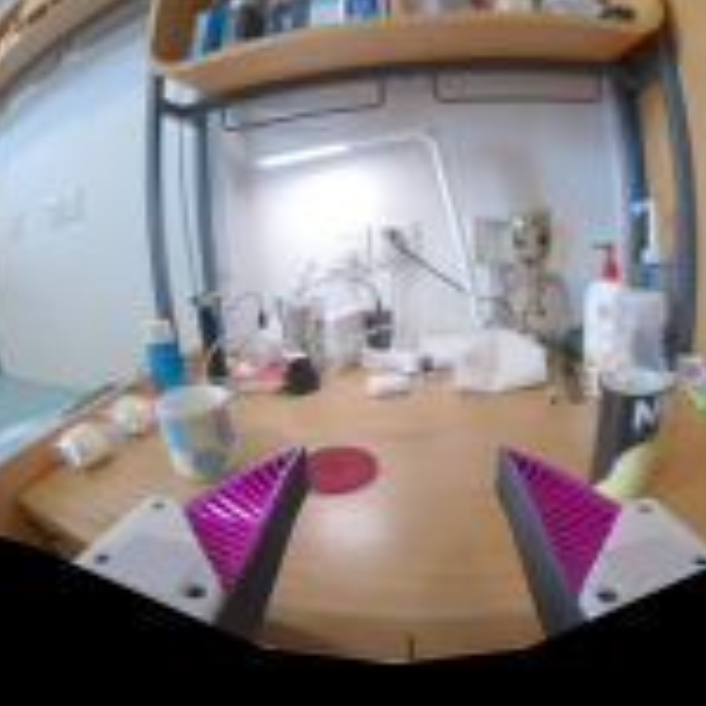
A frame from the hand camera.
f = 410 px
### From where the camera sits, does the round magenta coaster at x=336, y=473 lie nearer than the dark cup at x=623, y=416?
no

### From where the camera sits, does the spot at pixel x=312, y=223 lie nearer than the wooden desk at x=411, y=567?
no

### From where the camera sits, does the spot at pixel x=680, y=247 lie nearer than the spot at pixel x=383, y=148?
yes

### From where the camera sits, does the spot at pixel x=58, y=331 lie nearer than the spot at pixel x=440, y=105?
no

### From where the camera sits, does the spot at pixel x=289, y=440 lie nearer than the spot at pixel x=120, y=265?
yes

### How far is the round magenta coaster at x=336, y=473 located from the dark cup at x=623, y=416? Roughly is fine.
about 30 centimeters

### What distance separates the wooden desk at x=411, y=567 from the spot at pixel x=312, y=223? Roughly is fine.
about 63 centimeters

